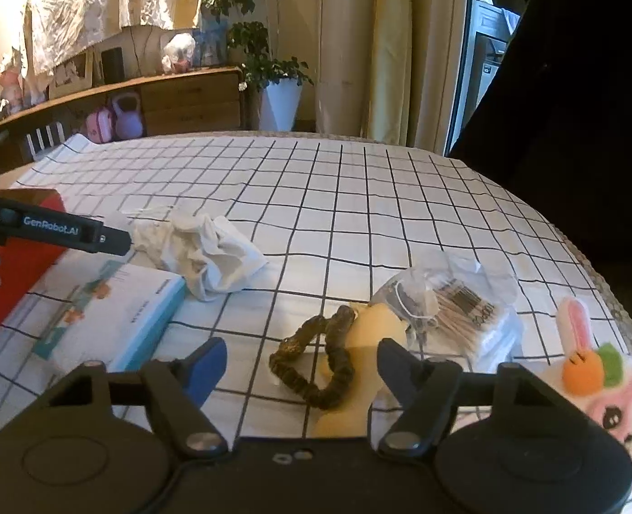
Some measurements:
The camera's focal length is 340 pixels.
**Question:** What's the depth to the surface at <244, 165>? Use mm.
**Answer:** Its depth is about 473 mm.

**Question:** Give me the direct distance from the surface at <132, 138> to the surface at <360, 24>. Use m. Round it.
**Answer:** ~1.30 m

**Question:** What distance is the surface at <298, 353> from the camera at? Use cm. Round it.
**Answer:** It's about 22 cm away.

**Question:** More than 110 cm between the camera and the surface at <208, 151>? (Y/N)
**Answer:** N.

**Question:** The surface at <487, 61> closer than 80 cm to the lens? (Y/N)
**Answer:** N.

